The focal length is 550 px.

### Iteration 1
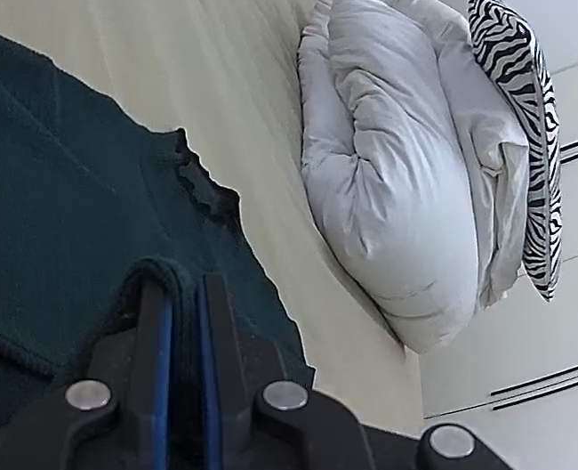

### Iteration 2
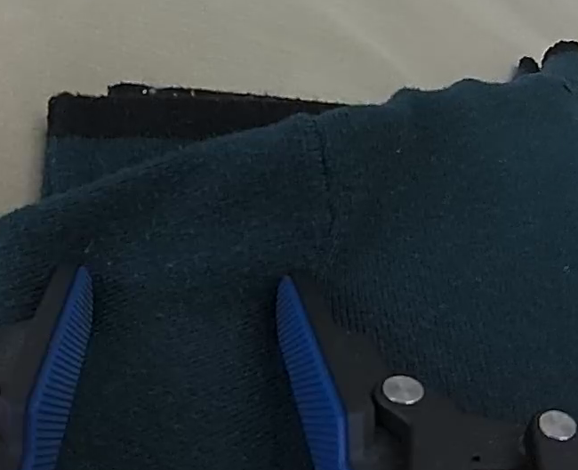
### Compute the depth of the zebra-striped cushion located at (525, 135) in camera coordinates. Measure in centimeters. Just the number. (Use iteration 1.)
81.0

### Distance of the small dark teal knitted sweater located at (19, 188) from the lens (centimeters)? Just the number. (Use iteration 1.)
24.4

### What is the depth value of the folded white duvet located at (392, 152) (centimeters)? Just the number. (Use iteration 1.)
78.0

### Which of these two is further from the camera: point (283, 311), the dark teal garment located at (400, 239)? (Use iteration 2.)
dark teal garment located at (400, 239)

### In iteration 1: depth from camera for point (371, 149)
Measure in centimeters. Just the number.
80.1

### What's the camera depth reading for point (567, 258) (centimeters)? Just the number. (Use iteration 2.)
16.0

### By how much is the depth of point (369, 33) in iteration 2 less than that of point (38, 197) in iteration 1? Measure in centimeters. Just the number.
5.0

